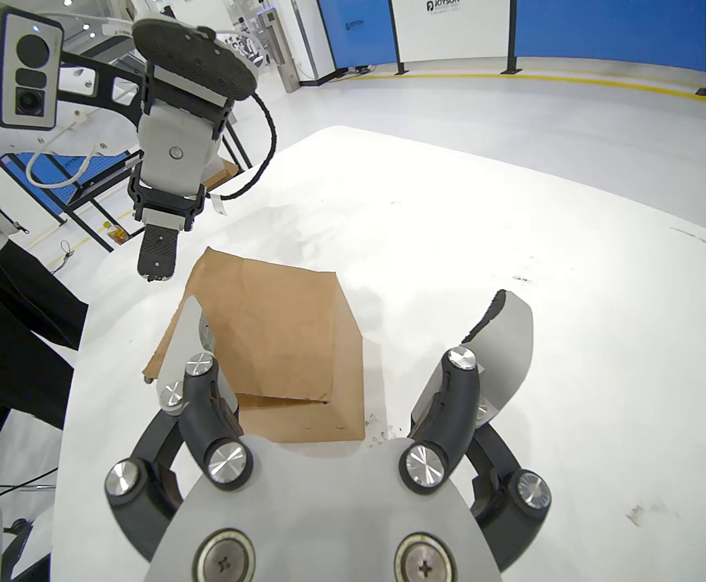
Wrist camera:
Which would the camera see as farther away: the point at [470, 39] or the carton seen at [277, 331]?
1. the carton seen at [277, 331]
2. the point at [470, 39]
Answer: 2
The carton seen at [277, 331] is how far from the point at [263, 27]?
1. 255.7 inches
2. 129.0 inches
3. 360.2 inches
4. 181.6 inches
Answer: 4
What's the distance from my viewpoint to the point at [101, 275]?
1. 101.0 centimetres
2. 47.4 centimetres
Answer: 2
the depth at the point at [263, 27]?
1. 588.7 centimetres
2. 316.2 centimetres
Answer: 2
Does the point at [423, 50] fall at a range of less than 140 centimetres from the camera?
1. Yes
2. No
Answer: 2
